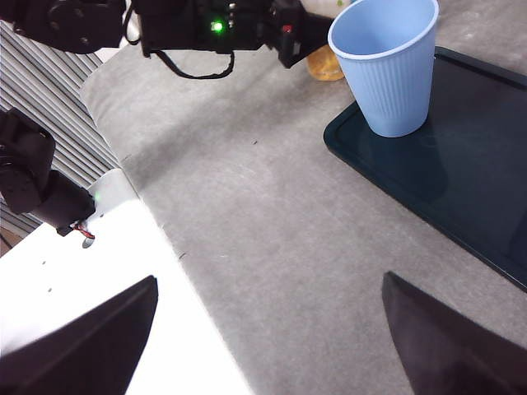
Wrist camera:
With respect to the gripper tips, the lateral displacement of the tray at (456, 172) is 15.5 centimetres to the right.
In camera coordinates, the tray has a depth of 31.1 centimetres.
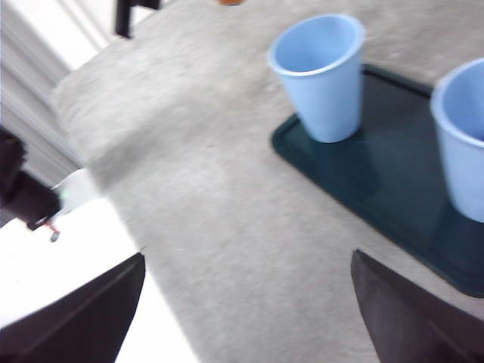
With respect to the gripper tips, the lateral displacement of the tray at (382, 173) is 12.9 centimetres to the right.
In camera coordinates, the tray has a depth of 32.9 centimetres.
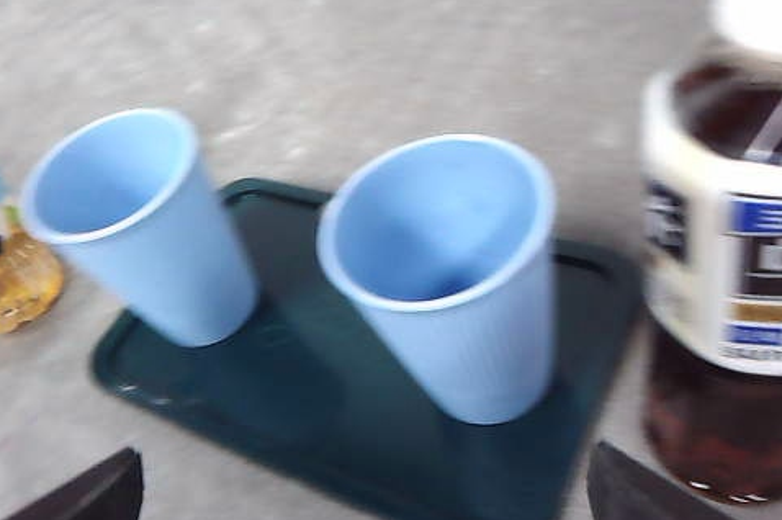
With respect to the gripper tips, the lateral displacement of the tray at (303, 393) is 3.1 centimetres to the left.
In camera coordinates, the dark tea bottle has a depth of 15.7 centimetres.
